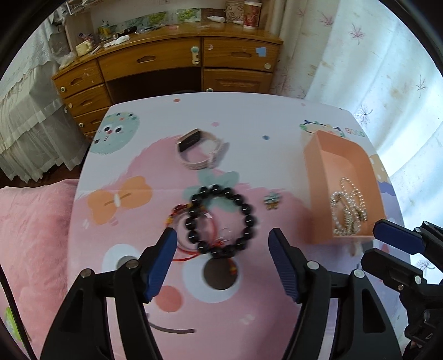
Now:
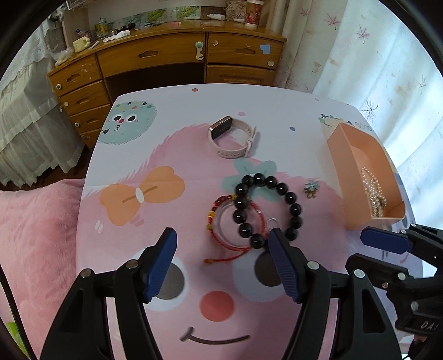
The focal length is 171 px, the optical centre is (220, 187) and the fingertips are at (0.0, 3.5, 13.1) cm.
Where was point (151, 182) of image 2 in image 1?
[126, 189]
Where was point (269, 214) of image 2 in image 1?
[223, 223]
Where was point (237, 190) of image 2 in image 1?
[192, 200]
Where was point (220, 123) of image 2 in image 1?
[187, 136]
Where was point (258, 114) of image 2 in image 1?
[232, 123]
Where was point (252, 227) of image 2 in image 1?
[200, 234]
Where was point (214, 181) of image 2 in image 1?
[177, 191]
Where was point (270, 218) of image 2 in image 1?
[223, 227]
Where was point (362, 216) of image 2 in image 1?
[326, 231]
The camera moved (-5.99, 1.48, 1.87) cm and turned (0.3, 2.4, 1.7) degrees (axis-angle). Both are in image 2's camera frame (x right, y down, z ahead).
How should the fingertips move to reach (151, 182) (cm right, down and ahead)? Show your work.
In image 1: (126, 189)
Lens distortion: too large to triangulate
Estimated depth: about 19.6 cm
Right of the camera: about -8.4 cm
Down from the camera: about -0.7 cm
From the fingertips = (right, down, depth) - fingertips = (-8.4, -0.7, 19.6) - (0.0, 3.5, 13.1) = (-8.4, -4.2, 6.5) cm
Would the fingertips close on that exact spot? no
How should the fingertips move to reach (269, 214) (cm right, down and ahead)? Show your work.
In image 1: (223, 223)
Lens distortion: small
With the camera's turn undone = (223, 223) rotated by (-0.3, -2.4, -1.7) degrees = (217, 224)
Shift in x = 217 - 269 = -52 px
Pixels from centre = 217 - 220 = -3 px
Depth = (focal length * move right - pixels from centre * move ahead) / shift = (171 * (-5.99) - (-3) * 1.87) / (-52) = (-1024.29 - (-5.61)) / (-52) = -1018.68 / (-52) = 19.6 cm
Right of the camera: about 5.9 cm
Down from the camera: about 3.1 cm
From the fingertips = (right, down, depth) - fingertips = (5.9, 3.1, 19.6) - (0.0, 3.5, 13.1) = (5.9, -0.4, 6.5) cm
Would the fingertips close on that exact spot? no
